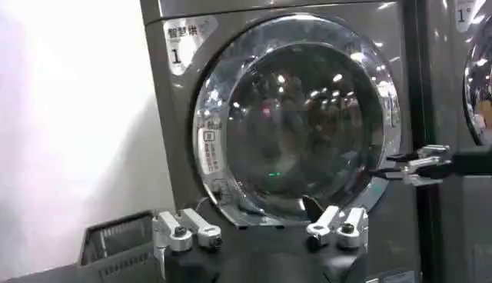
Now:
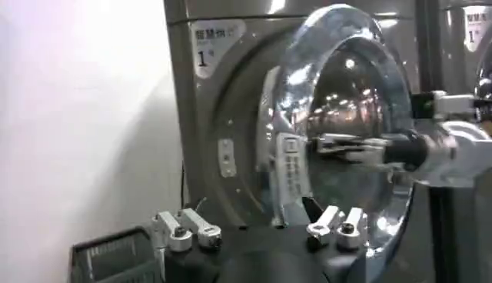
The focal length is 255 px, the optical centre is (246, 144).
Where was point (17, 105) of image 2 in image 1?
[32, 102]
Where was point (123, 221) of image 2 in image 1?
[132, 205]
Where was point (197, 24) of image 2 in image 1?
[169, 23]
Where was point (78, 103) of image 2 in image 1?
[86, 97]
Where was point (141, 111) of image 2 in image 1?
[144, 102]
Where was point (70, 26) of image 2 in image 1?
[73, 24]
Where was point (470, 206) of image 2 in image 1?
[456, 190]
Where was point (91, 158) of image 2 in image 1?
[100, 149]
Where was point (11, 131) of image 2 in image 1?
[29, 125]
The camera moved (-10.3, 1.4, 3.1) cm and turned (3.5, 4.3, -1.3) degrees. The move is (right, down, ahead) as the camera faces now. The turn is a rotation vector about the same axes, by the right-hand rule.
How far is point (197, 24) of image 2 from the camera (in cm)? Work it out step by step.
Same point in image 1: (169, 23)
Lens distortion: small
With the camera's turn undone = (169, 23) rotated by (-3.5, -4.3, 1.3) degrees = (153, 37)
Disparity in x = 153 - 197 = -44 px
Pixels from centre = 153 - 246 = -93 px
Depth = (focal length * move right - pixels from centre * move ahead) / disparity = (255 * (-10.3) - (-93) * 3.1) / (-44) = (-2626.5 - (-288.3)) / (-44) = -2338.2 / (-44) = 53.1 cm
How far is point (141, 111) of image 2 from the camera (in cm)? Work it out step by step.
Same point in image 1: (144, 102)
Lens distortion: small
With the camera's turn undone = (144, 102) rotated by (-3.5, -4.3, 1.3) degrees = (123, 114)
Disparity in x = 123 - 141 = -18 px
Pixels from centre = 123 - 246 = -123 px
Depth = (focal length * move right - pixels from centre * move ahead) / disparity = (255 * (-10.3) - (-123) * 3.1) / (-18) = (-2626.5 - (-381.3)) / (-18) = -2245.2 / (-18) = 124.7 cm
